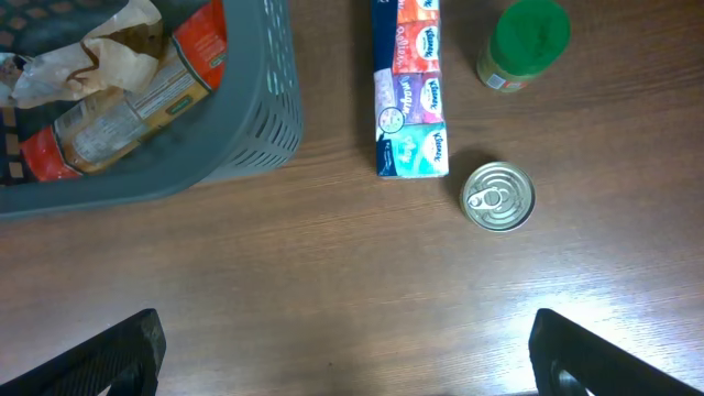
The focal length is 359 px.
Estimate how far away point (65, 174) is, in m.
0.41
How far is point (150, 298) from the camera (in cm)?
46.6
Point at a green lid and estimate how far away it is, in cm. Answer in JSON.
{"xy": [527, 45], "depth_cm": 33.3}
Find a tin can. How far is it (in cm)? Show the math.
Location: (497, 196)
Edges: (467, 178), (529, 215)
Size in pixels = √((529 - 467)² + (215 - 178)²) = 72 px
Physical size ≈ 7.6 cm
Depth = focal length · physical size / size in pixels = 359 · 7.6 / 72 = 37.9 cm
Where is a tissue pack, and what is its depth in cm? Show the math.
Location: (410, 88)
Edges: (376, 90), (440, 87)
Size in pixels = √((440 - 376)² + (90 - 87)²) = 64 px
Physical size ≈ 6.7 cm
Depth = focal length · physical size / size in pixels = 359 · 6.7 / 64 = 37.6 cm
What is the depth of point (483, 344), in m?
0.41
